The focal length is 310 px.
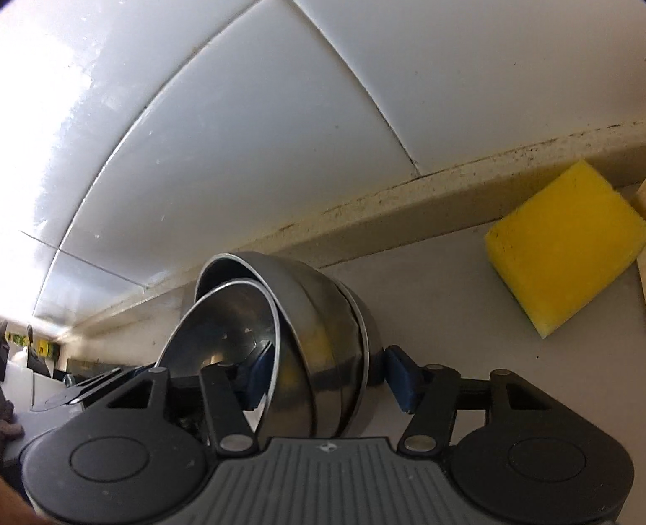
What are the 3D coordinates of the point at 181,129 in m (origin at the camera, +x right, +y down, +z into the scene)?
(-0.070, -0.067, 0.134)

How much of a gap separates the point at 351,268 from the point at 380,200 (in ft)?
0.193

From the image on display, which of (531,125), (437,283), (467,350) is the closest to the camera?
(531,125)

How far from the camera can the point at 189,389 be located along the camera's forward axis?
8.2cm

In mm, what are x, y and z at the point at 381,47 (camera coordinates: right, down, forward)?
(22, -83, 97)

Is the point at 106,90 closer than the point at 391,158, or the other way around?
the point at 106,90

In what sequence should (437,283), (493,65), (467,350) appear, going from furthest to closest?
1. (437,283)
2. (467,350)
3. (493,65)

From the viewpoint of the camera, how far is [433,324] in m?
0.169

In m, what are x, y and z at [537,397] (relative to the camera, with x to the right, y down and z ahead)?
(0.059, 0.036, 0.064)

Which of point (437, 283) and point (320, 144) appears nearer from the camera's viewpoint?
point (320, 144)

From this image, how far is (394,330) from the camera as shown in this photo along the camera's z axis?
0.182m

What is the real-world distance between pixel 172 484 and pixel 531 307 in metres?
0.147

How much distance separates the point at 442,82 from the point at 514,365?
0.459 feet

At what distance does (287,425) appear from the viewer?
90 mm

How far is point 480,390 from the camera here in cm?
7.9

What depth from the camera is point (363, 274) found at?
210 mm

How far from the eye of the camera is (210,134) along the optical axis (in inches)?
5.44

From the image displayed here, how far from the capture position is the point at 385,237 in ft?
0.636

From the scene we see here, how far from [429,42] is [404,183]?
8.7cm

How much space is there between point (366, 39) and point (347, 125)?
0.150ft

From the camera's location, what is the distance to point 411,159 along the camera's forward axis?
0.153 m

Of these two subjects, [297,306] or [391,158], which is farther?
[391,158]
